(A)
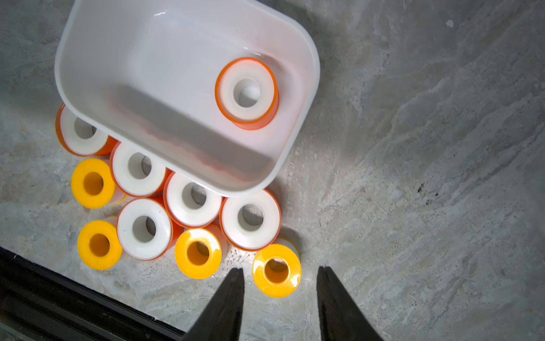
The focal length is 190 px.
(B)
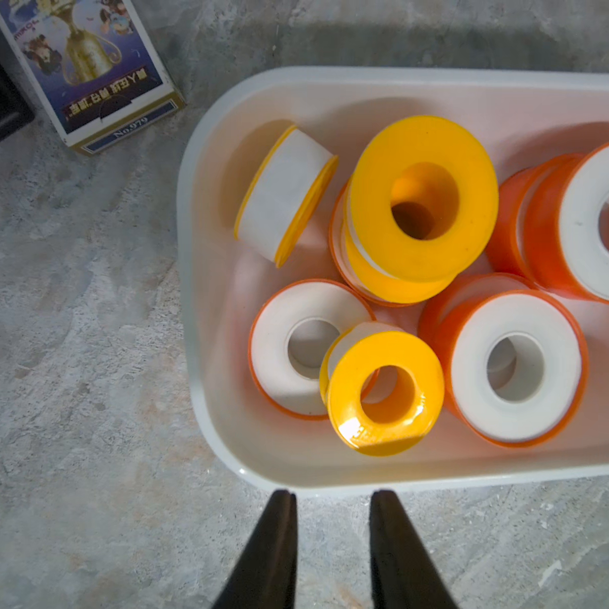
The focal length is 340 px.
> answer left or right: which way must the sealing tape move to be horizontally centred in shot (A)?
right
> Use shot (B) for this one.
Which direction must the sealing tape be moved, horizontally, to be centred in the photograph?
left
